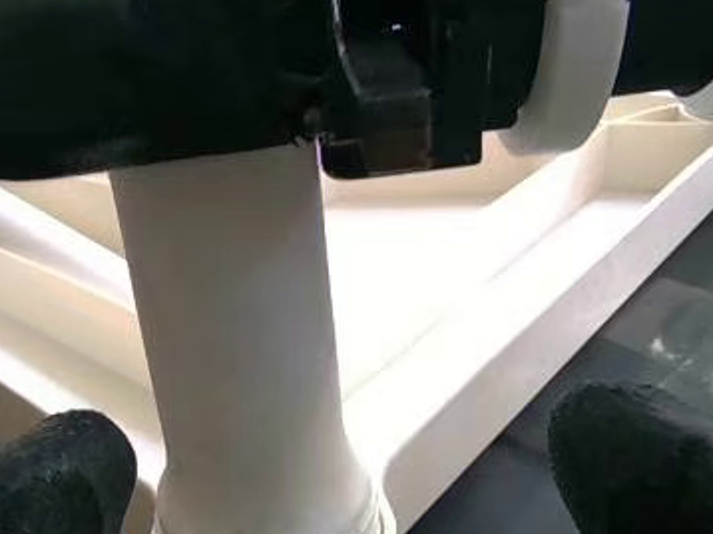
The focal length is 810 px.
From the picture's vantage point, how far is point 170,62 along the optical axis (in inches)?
3.40

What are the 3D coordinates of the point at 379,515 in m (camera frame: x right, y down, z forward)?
(0.005, 0.052, 0.167)

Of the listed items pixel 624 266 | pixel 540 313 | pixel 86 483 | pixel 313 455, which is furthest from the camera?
pixel 624 266

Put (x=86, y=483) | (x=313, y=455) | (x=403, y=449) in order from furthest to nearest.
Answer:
(x=403, y=449) > (x=313, y=455) > (x=86, y=483)

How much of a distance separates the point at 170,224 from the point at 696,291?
0.915 feet

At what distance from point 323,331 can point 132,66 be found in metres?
0.063

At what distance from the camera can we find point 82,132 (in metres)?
0.088

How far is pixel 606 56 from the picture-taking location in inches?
3.95

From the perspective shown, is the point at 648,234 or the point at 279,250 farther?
the point at 648,234

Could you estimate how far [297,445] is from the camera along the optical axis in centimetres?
14.0

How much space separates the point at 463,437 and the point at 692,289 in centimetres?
16.4

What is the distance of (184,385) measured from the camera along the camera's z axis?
0.437 ft

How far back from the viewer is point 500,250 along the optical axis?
35.7 cm

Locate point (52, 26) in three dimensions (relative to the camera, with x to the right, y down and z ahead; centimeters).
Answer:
(-3.1, -2.5, 8.4)

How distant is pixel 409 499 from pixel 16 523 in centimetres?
15.0

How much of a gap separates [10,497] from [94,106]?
0.138 ft

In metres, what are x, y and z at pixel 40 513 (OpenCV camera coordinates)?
(-0.028, 0.022, 0.069)

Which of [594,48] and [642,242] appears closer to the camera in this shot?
[594,48]

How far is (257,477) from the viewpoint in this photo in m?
0.140

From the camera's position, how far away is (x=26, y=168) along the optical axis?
3.57 inches

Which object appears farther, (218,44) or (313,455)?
(313,455)

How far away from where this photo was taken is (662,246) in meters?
0.351

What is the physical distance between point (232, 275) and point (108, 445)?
0.116 ft
